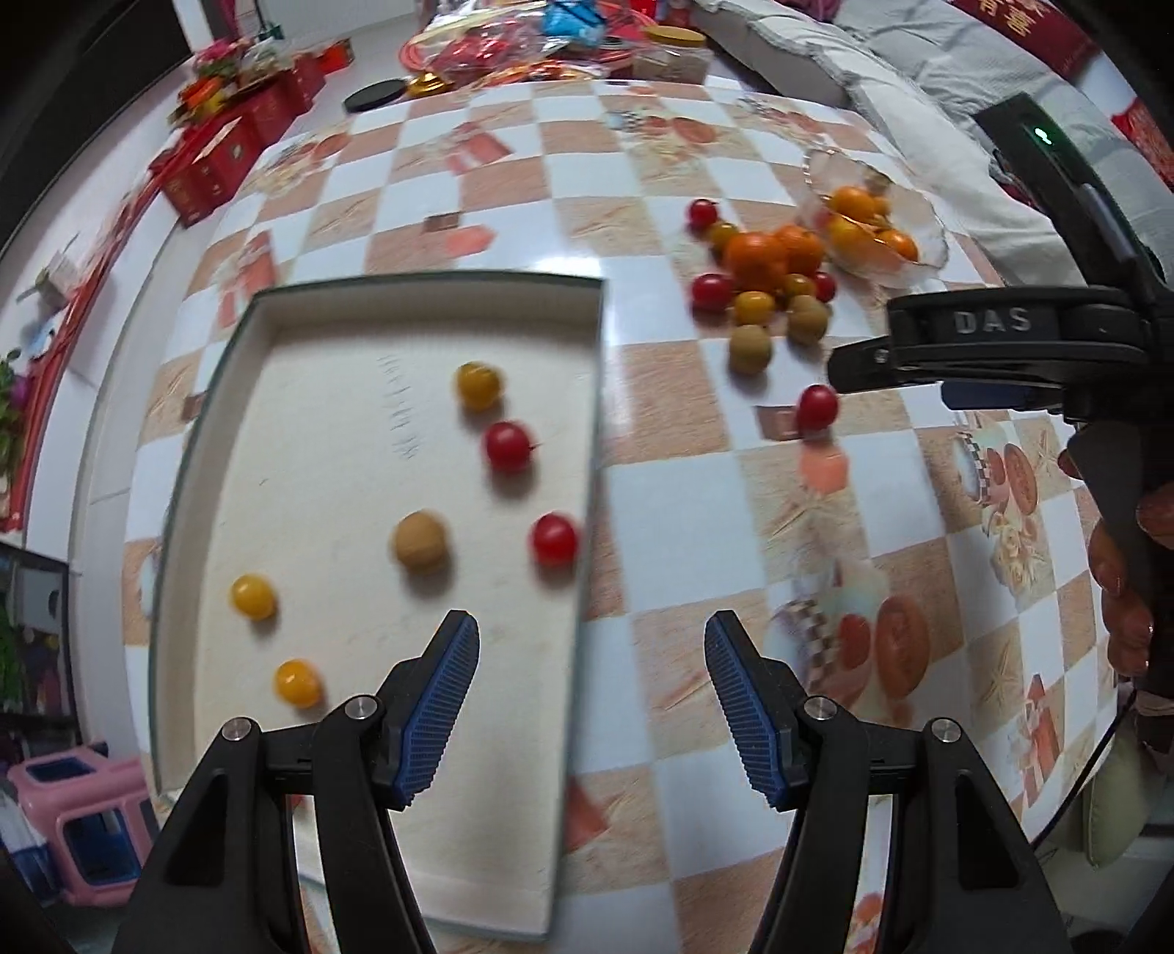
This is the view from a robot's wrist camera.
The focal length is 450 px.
Input: In the image, should the yellow cherry tomato seen at (254, 597) move up or down to reach the tray seen at (332, 425)?
Output: up
Input: Please say which way the yellow cherry tomato seen at (254, 597) must be moved horizontally for it to be centred in this photo.
Output: right
Input: In the frame, is the red tomato seen at (552, 534) to the right or to the left of the tray seen at (332, 425)?
Output: right
Input: Given a 3 cm finger opening, is the red tomato seen at (552, 534) too wide? (yes/no)
Output: no
